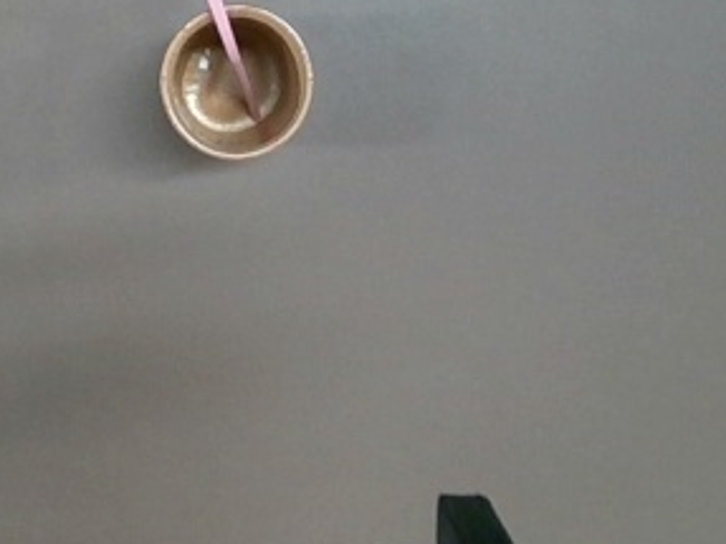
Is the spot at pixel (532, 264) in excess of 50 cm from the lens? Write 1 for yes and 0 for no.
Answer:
1
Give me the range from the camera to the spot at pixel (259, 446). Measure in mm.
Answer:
679 mm
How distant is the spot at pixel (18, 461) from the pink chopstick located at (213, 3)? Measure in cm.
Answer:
35 cm
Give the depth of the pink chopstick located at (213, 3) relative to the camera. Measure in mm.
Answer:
492 mm
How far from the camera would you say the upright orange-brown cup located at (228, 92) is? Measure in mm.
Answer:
618 mm
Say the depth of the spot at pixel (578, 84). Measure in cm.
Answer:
66 cm
